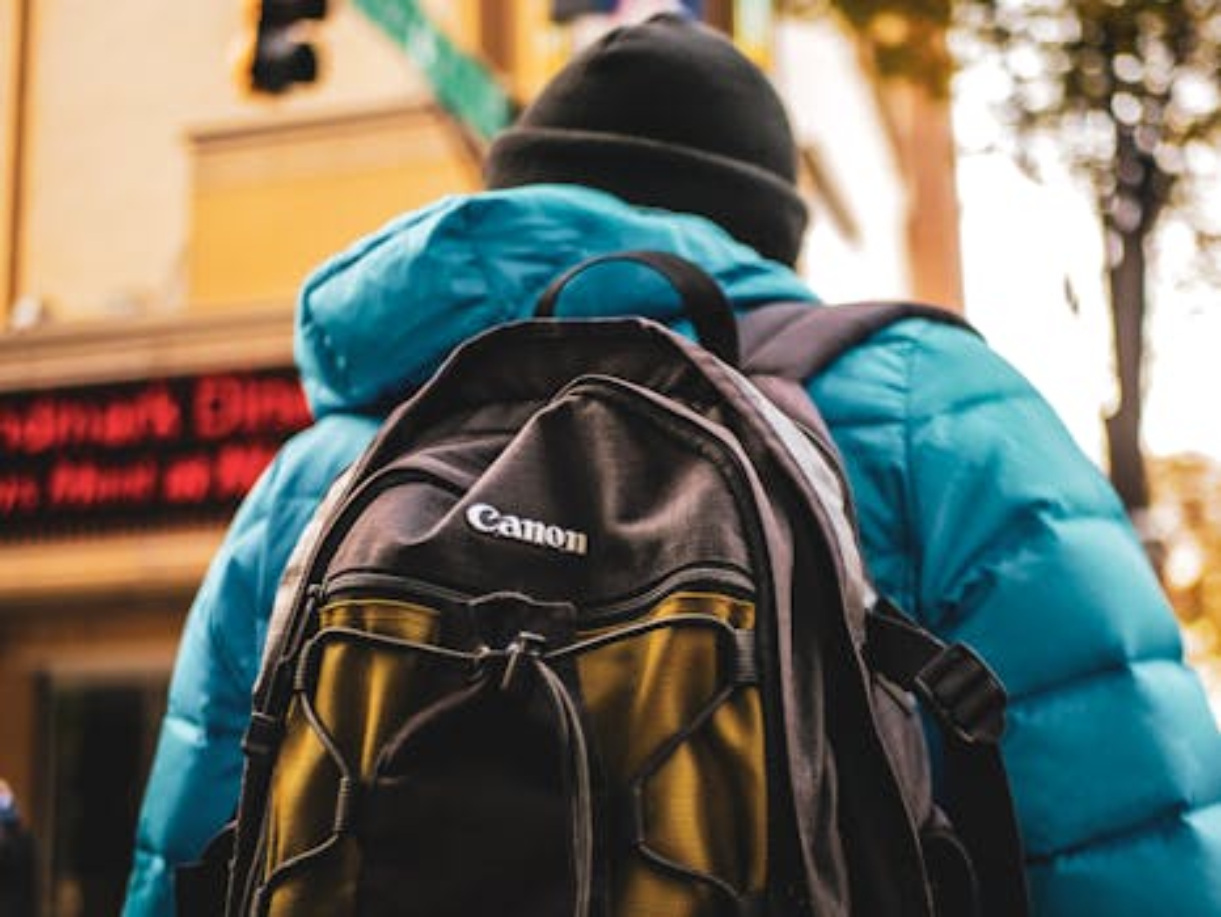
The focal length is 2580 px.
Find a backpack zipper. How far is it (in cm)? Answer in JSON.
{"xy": [588, 617], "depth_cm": 149.5}
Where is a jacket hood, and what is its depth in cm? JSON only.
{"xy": [493, 281], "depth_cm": 173.6}
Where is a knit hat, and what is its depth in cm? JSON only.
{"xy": [666, 132], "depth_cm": 190.2}
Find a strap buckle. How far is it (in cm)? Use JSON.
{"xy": [962, 695], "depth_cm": 154.3}
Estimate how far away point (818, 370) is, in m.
1.672
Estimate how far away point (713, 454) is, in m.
1.508
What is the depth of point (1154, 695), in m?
1.591
